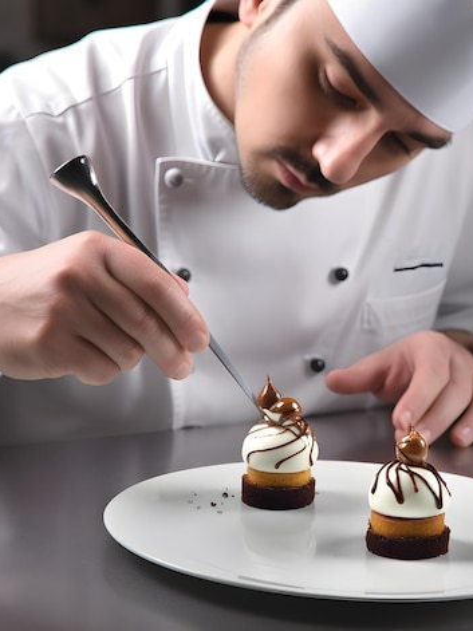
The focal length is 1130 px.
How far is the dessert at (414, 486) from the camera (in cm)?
97.3
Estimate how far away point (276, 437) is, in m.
1.091
